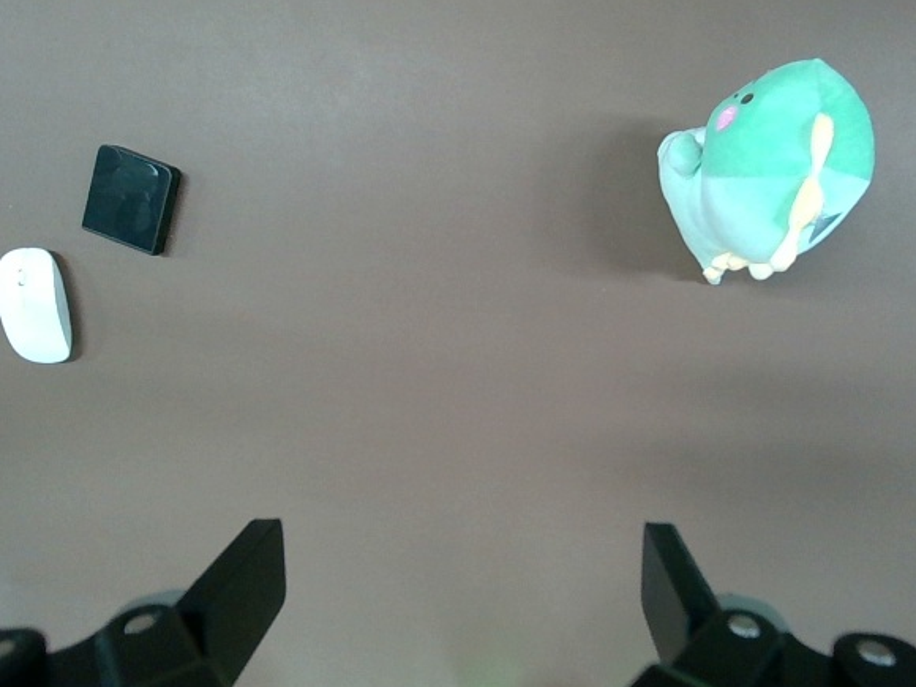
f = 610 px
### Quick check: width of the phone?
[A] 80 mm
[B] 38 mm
A

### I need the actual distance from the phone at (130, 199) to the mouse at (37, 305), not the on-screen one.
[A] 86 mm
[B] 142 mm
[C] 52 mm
B

